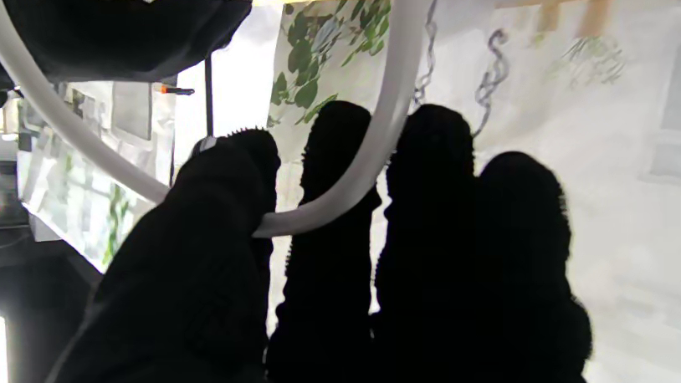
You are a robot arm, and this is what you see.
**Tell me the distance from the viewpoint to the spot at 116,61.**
22.4 cm

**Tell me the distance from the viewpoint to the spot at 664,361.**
49.1 cm

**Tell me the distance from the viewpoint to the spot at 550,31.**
61.4 cm

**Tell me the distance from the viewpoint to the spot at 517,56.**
64.1 cm

